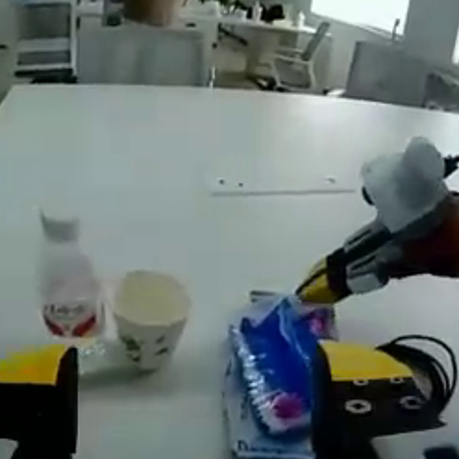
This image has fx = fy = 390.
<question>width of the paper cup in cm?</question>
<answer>Around 6.2 cm.</answer>
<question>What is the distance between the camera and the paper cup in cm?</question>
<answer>Around 33.1 cm.</answer>
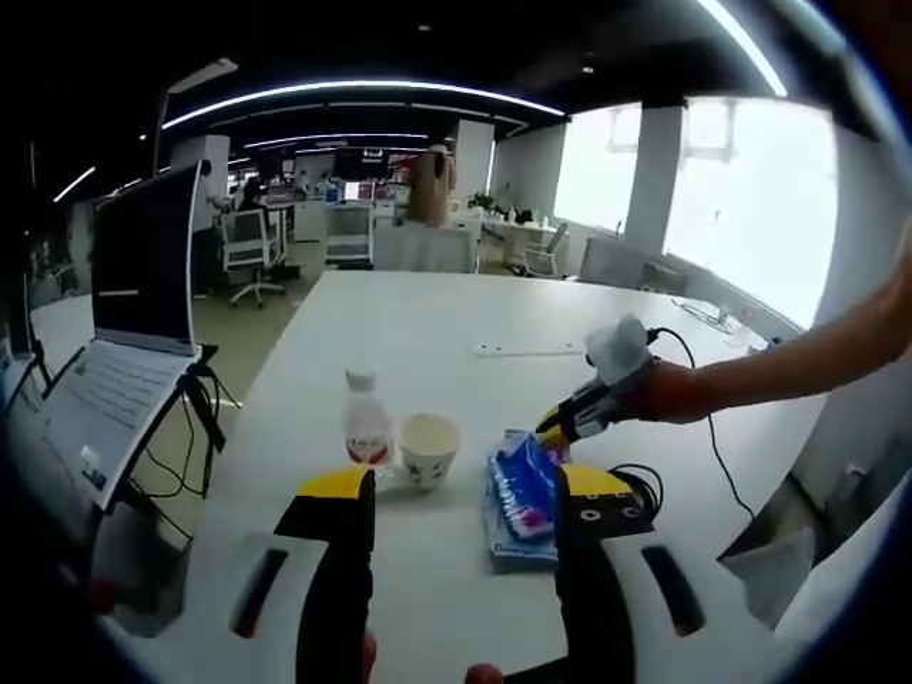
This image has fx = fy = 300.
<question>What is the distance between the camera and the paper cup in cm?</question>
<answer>Around 33.1 cm.</answer>
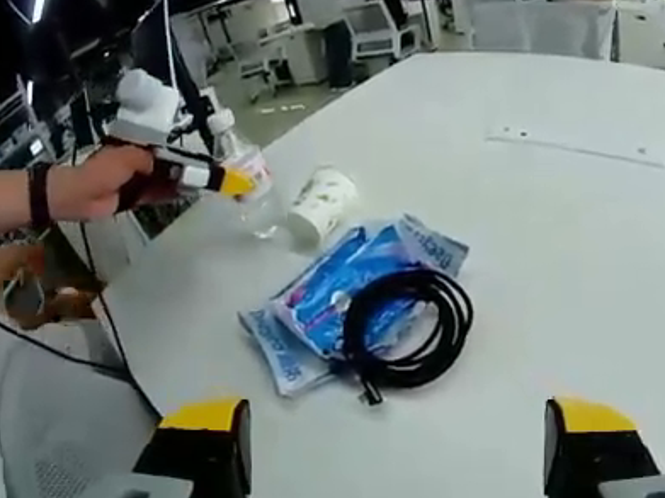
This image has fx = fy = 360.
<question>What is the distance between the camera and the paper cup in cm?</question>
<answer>Around 41.2 cm.</answer>
